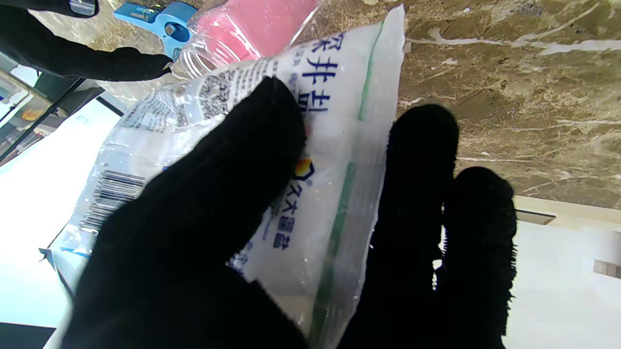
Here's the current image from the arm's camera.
distance from the pink bottle seen at [257, 24] to the spot at [609, 40] is roughly 252mm
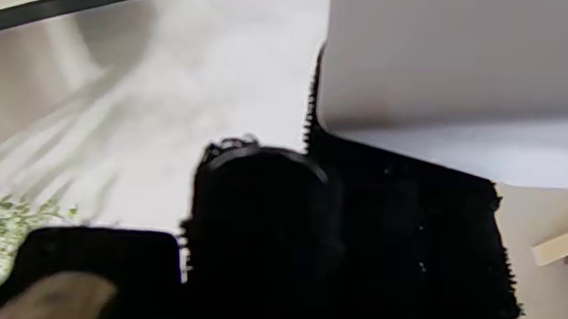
distance from the spot at [90, 96] to the spot at [255, 72] is roughly 177mm
